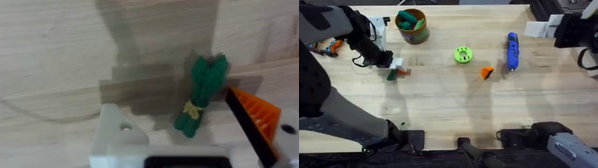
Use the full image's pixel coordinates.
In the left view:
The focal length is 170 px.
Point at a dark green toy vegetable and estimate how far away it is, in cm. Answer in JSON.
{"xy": [202, 94], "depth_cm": 17.0}
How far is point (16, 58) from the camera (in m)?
0.153
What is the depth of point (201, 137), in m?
0.245
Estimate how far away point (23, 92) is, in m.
0.173
